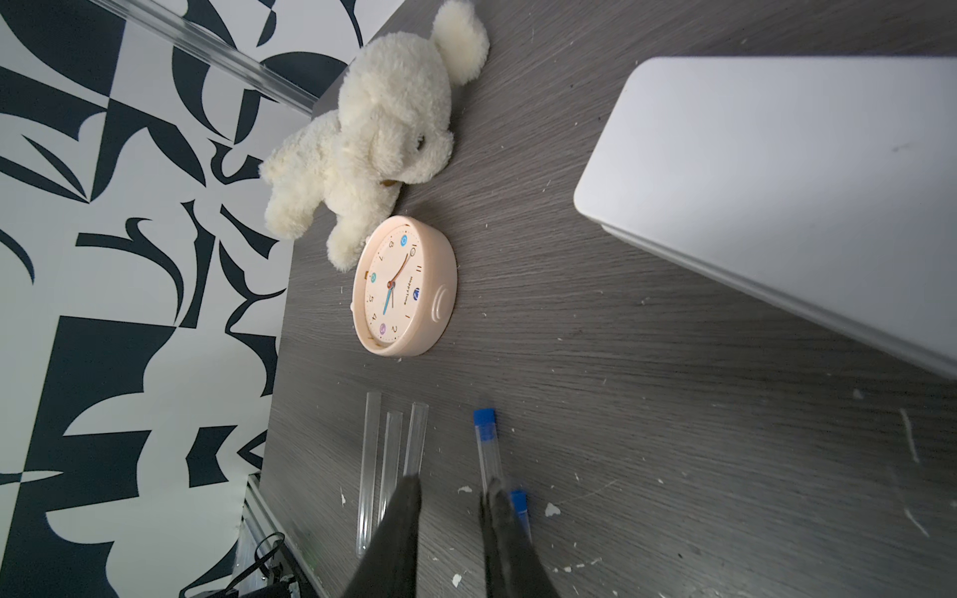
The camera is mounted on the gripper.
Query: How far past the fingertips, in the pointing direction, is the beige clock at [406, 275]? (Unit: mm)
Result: 211 millimetres
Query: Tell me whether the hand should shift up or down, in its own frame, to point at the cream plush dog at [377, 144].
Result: up
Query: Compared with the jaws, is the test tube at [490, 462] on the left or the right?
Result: right
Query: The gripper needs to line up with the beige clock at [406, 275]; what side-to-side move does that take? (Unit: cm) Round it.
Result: left 5 centimetres
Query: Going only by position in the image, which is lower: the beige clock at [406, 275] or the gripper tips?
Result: the gripper tips
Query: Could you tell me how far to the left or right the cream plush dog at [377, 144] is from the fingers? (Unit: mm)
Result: left 70 millimetres
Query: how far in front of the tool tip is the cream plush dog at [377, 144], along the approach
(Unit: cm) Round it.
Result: 23 centimetres
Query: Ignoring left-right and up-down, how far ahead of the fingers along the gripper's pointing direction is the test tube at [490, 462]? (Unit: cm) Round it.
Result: 10 centimetres
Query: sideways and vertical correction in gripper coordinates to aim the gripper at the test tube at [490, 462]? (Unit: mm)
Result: right 18 millimetres / down 112 millimetres
